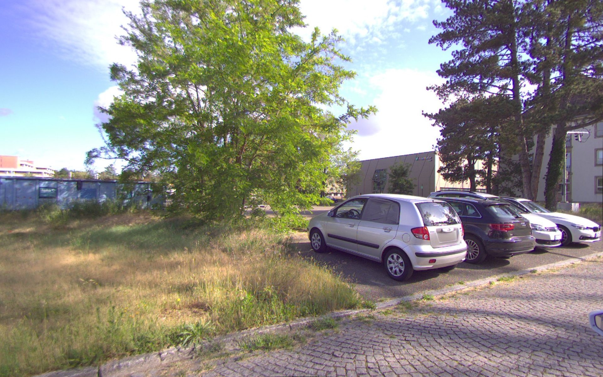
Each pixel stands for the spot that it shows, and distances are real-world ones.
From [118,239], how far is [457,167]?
4825 centimetres

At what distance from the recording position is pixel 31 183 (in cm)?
1373

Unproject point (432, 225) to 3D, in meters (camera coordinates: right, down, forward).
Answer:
(2.29, 0.59, 5.49)

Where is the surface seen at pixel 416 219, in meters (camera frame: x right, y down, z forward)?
(1.96, 0.48, 5.38)

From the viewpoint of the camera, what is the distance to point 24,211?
1208cm

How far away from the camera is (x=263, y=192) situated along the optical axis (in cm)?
953

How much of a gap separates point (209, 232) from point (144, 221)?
113 inches

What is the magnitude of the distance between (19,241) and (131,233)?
8.42ft

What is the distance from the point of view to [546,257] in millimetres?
7907

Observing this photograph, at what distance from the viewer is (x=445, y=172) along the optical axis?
48029 millimetres

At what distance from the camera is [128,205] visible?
14.8 m

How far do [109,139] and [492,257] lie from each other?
11.1 metres

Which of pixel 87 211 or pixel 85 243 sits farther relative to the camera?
pixel 87 211

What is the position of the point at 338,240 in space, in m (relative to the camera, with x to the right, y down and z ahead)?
(0.77, 1.08, 6.93)

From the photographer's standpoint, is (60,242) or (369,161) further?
(369,161)

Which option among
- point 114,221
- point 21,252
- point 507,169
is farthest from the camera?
point 507,169

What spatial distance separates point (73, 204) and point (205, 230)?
8.70 m

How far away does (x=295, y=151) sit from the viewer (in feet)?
29.9

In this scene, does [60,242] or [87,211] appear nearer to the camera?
[60,242]

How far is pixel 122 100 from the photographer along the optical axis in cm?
773

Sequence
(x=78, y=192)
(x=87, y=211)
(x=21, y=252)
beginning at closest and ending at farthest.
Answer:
1. (x=21, y=252)
2. (x=87, y=211)
3. (x=78, y=192)

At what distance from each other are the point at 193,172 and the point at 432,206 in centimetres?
552

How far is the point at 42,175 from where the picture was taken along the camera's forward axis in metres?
15.3
